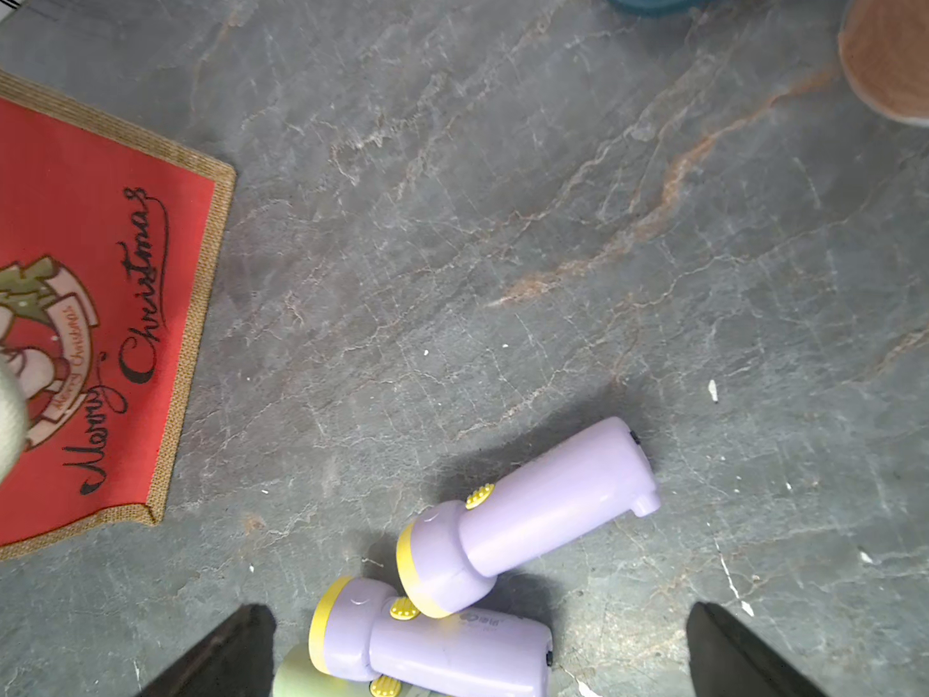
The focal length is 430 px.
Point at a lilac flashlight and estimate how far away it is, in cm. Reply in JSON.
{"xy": [578, 485], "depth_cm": 17.7}
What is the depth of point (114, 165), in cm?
23.8
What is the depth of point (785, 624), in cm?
18.2
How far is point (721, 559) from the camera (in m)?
0.19
